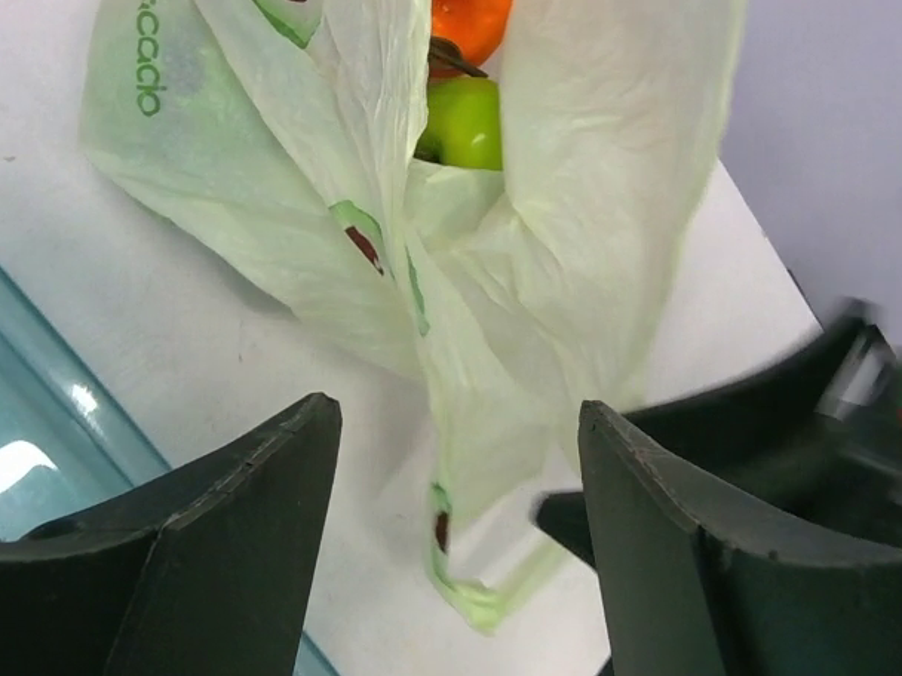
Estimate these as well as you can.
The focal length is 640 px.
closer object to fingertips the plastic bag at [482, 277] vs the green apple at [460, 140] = The plastic bag.
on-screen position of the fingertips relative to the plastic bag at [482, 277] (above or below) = Below.
